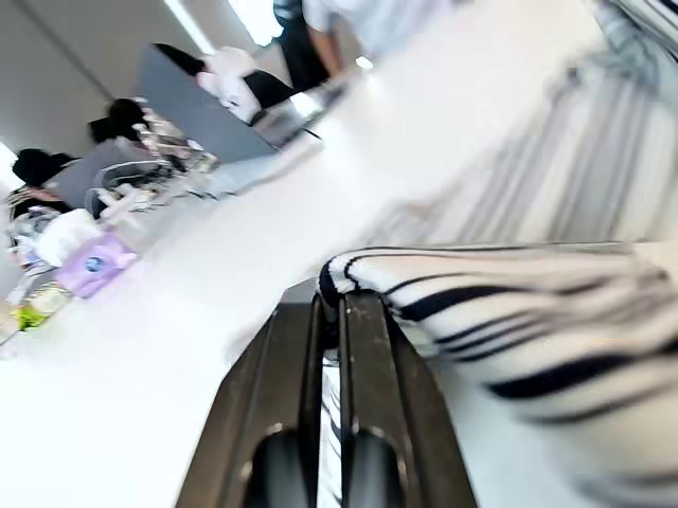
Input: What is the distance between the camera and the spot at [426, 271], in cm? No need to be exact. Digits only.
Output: 8
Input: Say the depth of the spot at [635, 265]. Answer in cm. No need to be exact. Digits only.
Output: 10
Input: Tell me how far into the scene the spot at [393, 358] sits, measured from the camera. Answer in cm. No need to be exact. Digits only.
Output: 6
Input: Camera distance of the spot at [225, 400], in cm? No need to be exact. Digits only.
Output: 6
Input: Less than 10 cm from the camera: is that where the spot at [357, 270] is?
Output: Yes
